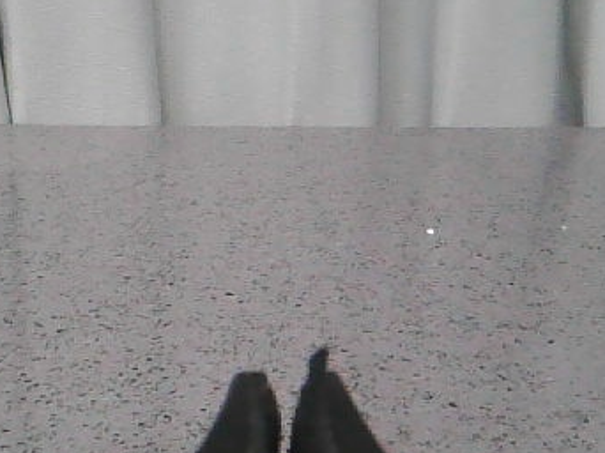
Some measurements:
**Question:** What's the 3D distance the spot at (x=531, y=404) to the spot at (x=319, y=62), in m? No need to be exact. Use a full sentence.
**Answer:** As the crow flies, the spot at (x=531, y=404) to the spot at (x=319, y=62) is 0.36 m.

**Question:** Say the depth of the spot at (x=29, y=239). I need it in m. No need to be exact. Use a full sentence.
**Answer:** In this image, the depth of the spot at (x=29, y=239) is roughly 0.43 m.

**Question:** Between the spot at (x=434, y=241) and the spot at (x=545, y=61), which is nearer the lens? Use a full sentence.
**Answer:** In the depth comparison of the spot at (x=545, y=61) and the spot at (x=434, y=241), the closer one is the spot at (x=434, y=241).

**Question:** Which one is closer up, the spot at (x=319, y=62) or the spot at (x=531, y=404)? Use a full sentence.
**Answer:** Comparing how far the spot at (x=319, y=62) and the spot at (x=531, y=404) are from the camera, the nearer is the spot at (x=531, y=404).

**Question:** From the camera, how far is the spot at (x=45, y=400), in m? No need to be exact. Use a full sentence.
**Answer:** The depth of the spot at (x=45, y=400) is 0.31 m.

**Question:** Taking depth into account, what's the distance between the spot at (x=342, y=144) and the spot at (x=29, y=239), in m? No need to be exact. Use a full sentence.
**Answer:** The 3D distance between the spot at (x=342, y=144) and the spot at (x=29, y=239) comes to 0.24 m.

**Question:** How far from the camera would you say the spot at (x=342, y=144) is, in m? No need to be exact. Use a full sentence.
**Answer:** The distance from the camera to the spot at (x=342, y=144) comes out to 0.59 m.

